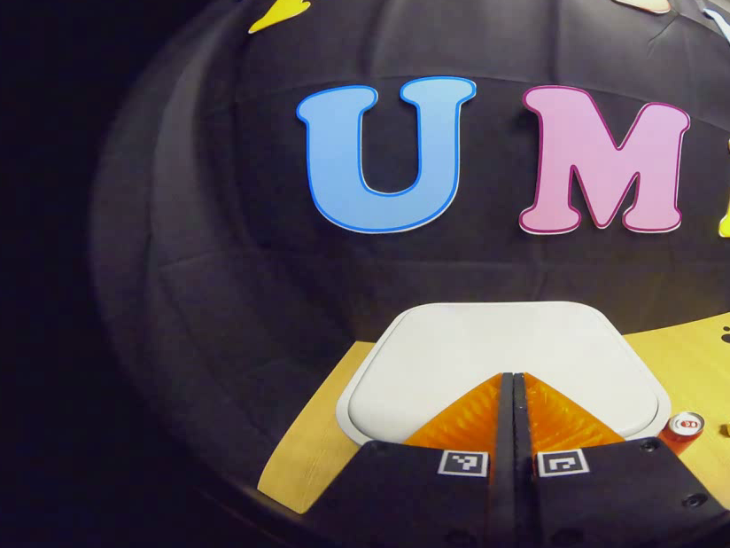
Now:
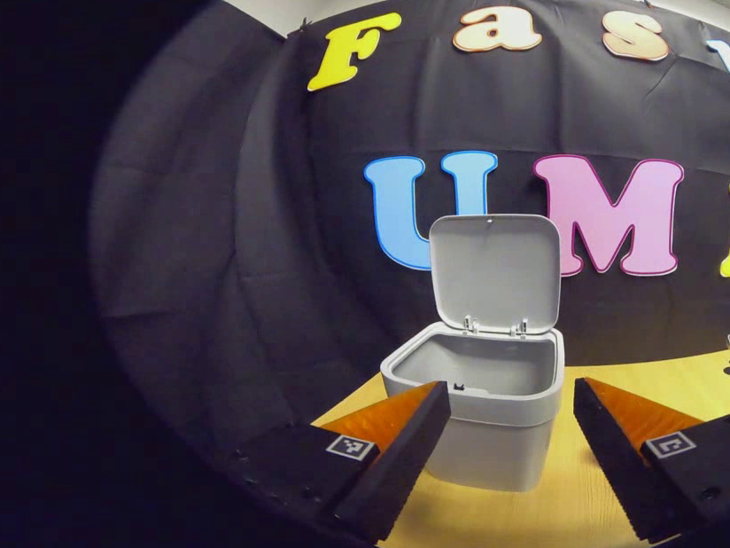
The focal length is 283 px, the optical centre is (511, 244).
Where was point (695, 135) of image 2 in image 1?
[697, 87]
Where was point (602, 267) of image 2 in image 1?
[603, 221]
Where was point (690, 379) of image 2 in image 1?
[692, 350]
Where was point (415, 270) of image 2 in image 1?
[361, 235]
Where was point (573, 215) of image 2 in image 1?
[571, 157]
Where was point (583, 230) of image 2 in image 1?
[582, 175]
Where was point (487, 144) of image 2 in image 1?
[464, 71]
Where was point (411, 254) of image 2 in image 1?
[355, 211]
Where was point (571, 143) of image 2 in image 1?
[569, 75]
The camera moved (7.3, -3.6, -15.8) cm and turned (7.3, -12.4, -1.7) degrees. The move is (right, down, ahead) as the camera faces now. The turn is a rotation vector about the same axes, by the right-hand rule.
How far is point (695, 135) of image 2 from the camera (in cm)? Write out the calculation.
In image 1: (697, 87)
Lens distortion: too large to triangulate
Depth ≈ 55.7 cm
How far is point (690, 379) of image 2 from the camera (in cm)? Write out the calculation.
In image 1: (692, 350)
Lens distortion: too large to triangulate
Depth ≈ 57.3 cm
